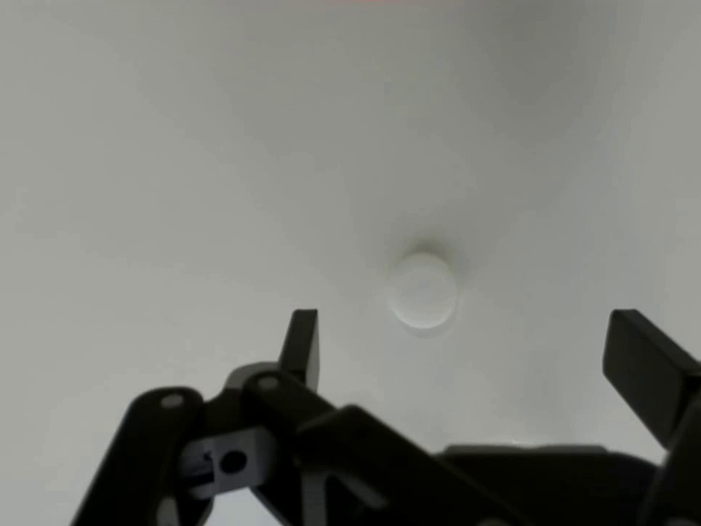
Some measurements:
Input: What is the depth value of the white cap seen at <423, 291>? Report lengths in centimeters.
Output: 21.2 centimeters.
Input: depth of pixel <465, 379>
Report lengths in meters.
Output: 0.220 meters.
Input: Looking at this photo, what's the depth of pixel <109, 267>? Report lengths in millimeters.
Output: 228 millimeters.
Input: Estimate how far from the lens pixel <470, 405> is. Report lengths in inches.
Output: 8.8 inches.
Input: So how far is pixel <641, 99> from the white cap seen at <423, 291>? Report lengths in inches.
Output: 4.1 inches.
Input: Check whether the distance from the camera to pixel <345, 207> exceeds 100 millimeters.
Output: Yes.
